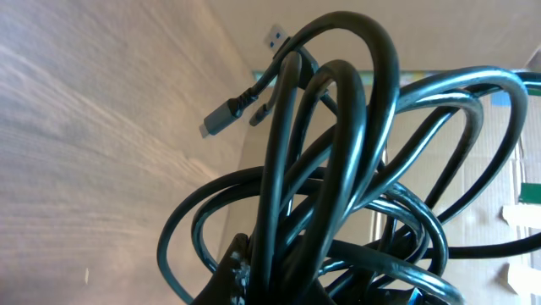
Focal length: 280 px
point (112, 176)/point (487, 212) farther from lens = point (487, 212)
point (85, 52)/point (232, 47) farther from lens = point (232, 47)
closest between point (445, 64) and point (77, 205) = point (77, 205)
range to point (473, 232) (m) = 0.64
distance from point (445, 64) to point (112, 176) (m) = 0.82
